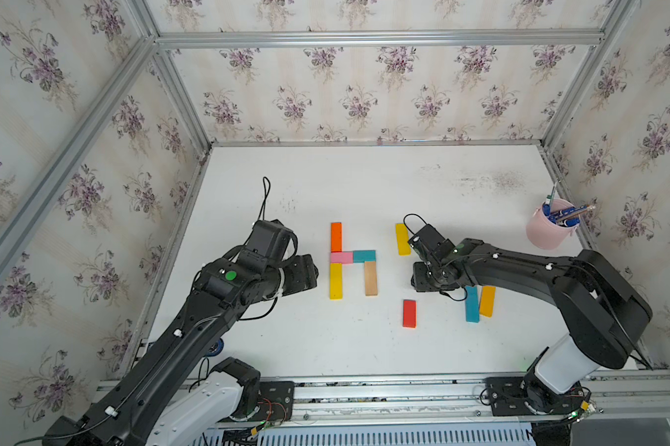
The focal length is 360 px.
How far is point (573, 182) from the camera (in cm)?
115.7
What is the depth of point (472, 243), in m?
0.67
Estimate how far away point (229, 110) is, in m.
1.16
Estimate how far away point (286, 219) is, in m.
1.05
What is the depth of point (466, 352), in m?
0.81
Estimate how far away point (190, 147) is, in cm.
119.5
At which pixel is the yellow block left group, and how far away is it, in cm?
(336, 270), 93.3 cm
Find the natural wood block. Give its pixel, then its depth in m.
(371, 272), 0.925 m
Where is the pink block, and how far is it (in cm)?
(335, 256), 96.3 cm
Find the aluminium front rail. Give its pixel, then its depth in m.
(619, 395), 0.772 m
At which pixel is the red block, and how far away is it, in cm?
(409, 306), 86.9 cm
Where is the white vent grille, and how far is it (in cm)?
(202, 439), 70.3 cm
